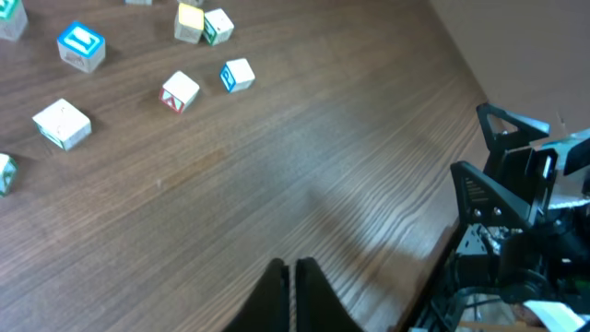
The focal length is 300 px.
Which one is less far from the gripper tips: the cream oval-marked cube near (62,123) or the small wooden cube near (80,42)?
It's the cream oval-marked cube.
